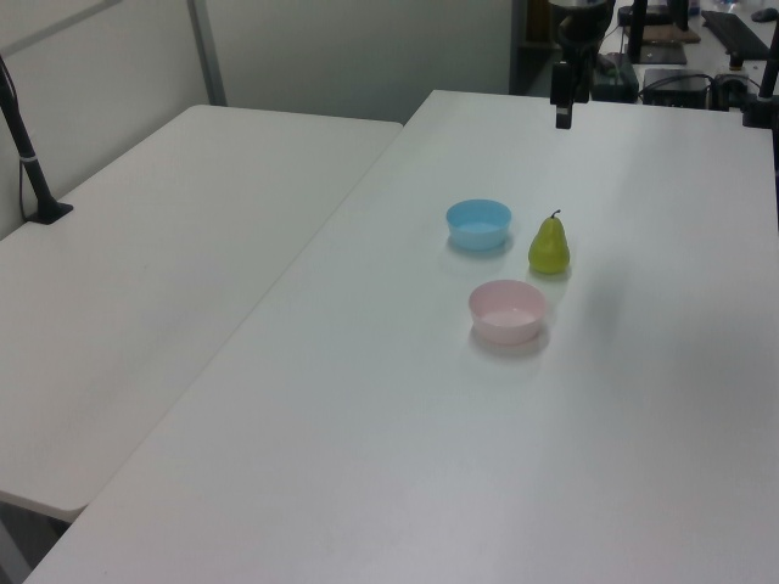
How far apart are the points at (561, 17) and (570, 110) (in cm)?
12.6
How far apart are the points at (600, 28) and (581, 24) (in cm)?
3.2
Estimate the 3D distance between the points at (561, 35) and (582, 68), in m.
0.057
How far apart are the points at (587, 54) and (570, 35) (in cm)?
6.4
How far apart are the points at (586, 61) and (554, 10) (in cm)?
8.2
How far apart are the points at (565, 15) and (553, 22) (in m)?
0.026
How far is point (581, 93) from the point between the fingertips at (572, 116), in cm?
4.8
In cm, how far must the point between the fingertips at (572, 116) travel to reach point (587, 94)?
4.8
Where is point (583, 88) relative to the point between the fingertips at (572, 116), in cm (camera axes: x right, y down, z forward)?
2.0, -4.5, 1.3
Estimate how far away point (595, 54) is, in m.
1.103
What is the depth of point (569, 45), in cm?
101.1
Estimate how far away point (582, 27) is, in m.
0.992
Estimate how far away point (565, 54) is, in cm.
102.0
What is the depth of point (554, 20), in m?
1.010
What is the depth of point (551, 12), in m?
1.012
